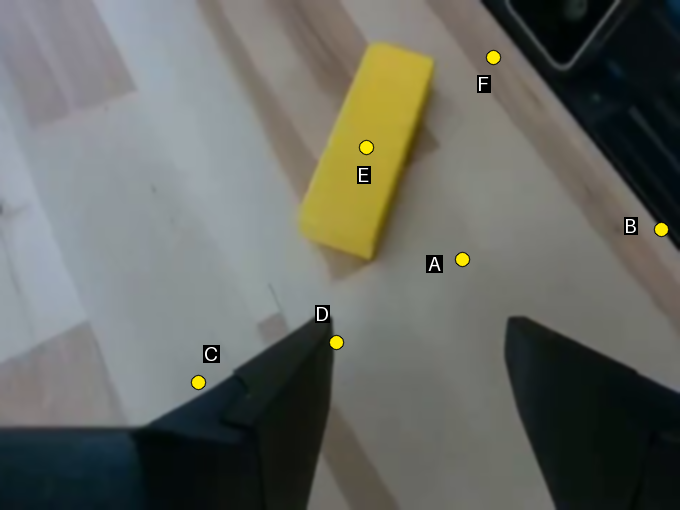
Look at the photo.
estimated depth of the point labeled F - 18.0 cm
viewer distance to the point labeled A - 15.3 cm
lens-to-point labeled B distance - 15.6 cm
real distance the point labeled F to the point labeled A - 8.8 cm
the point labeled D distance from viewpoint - 14.5 cm
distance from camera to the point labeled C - 14.1 cm
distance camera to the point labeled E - 15.0 cm
